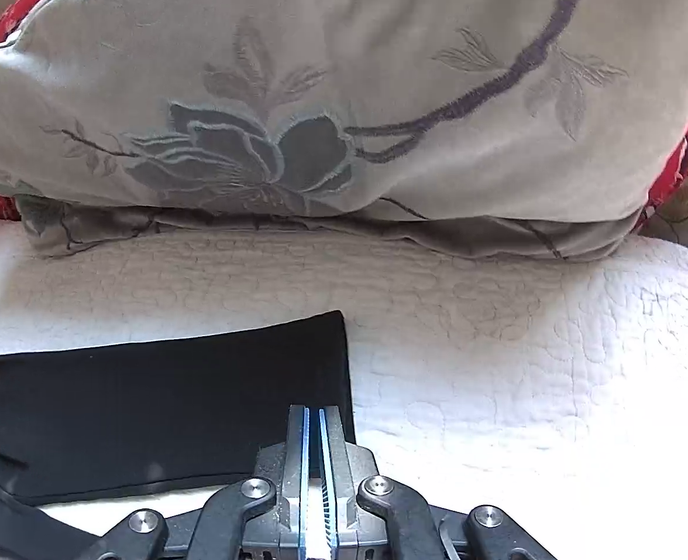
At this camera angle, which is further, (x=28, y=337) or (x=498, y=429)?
(x=28, y=337)

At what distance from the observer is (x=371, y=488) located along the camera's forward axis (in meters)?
0.074

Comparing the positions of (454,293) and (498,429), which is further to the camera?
(454,293)

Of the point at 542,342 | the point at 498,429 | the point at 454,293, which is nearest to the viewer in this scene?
the point at 498,429

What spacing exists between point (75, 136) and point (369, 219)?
22.2 centimetres

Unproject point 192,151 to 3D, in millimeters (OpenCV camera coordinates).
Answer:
(-86, -78, 189)

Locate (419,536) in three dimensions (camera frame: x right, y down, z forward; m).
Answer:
(0.017, 0.050, 0.058)

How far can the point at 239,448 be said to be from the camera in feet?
0.609

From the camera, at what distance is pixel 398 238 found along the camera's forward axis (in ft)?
0.864

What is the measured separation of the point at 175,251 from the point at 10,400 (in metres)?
0.216

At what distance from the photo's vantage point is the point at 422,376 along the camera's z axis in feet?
0.678

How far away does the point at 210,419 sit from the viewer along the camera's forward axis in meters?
0.197

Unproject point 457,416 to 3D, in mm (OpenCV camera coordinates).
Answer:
(67, 77, 191)

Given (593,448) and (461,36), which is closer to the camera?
(461,36)

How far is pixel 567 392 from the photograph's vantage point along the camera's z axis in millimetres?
185

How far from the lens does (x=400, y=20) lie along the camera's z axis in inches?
4.80

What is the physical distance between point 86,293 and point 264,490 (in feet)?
1.018

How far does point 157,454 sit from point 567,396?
26.1 centimetres

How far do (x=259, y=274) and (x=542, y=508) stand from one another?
0.249m

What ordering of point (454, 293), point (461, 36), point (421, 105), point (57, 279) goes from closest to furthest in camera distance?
point (461, 36)
point (421, 105)
point (454, 293)
point (57, 279)

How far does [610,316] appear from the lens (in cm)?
20.8

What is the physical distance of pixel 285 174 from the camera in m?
0.204

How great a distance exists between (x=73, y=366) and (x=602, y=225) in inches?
15.99
